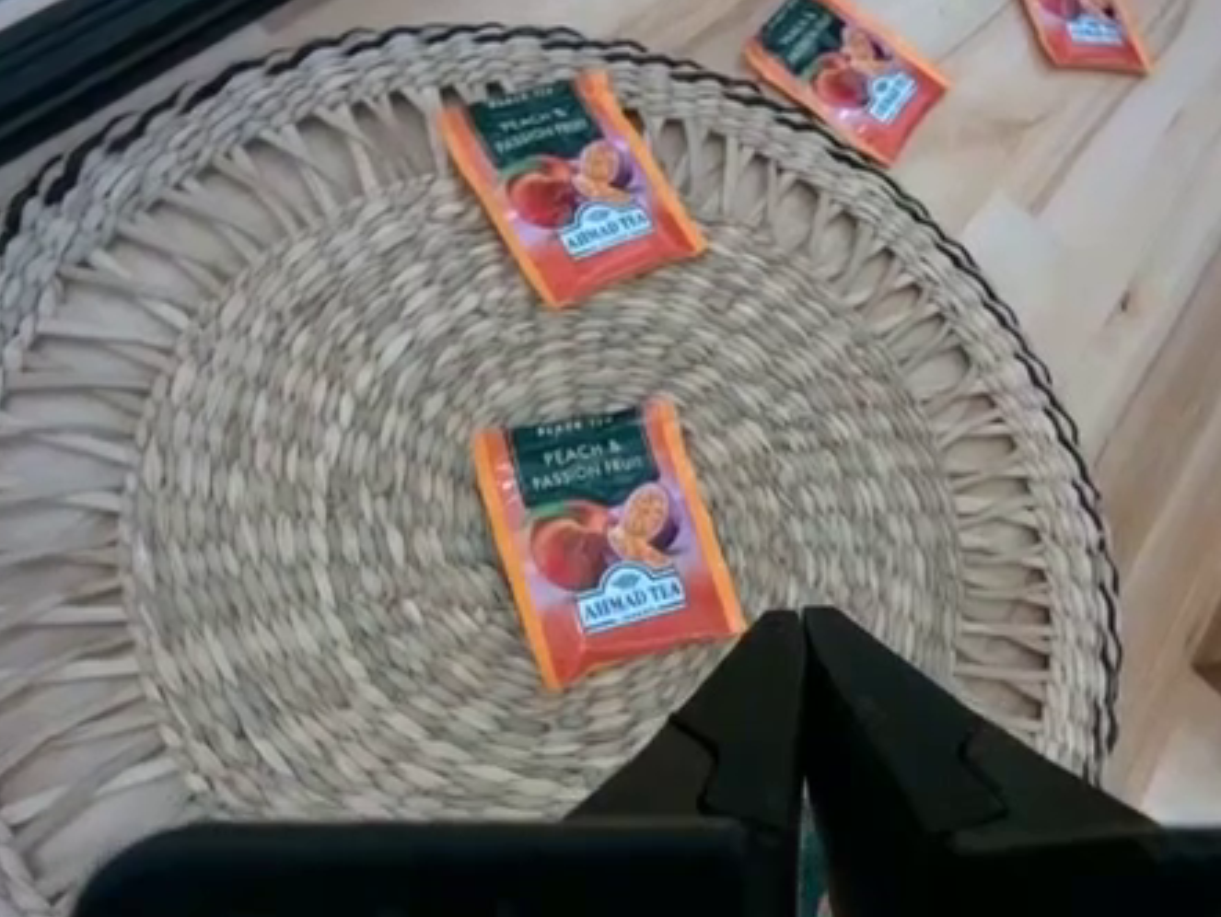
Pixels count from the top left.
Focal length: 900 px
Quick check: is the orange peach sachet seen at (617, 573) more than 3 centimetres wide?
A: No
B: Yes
B
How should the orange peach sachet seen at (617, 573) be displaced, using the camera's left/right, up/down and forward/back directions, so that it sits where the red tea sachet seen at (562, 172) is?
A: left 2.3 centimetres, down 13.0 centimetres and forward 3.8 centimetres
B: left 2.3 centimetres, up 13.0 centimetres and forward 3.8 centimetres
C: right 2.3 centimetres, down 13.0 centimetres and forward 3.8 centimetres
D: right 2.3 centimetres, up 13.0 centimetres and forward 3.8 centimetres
B
